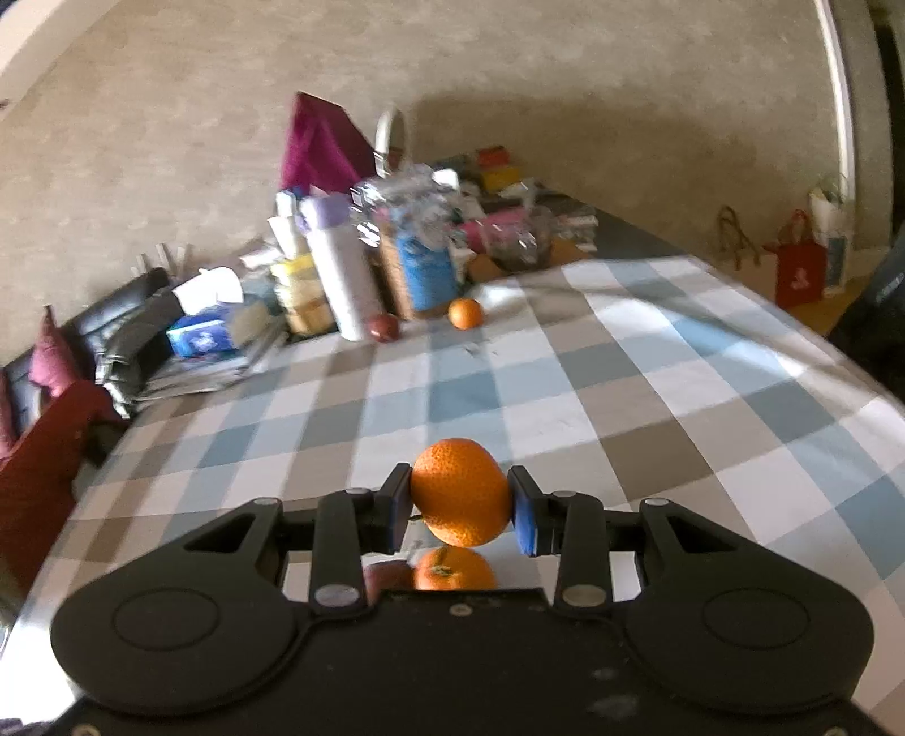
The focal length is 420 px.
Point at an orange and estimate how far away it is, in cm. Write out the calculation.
Pixel: (460, 489)
Endpoints: (422, 518), (498, 468)
Apparent size = √((498 - 422)² + (518 - 468)²) = 91 px
Physical size ≈ 2.8 cm
Distance = focal length × physical size / apparent size = 420 × 2.8 / 91 = 12.9 cm
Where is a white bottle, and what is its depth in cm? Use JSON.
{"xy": [334, 244], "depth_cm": 47.3}
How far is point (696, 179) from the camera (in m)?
1.47
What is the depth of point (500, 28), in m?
1.17
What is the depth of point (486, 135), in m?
1.39
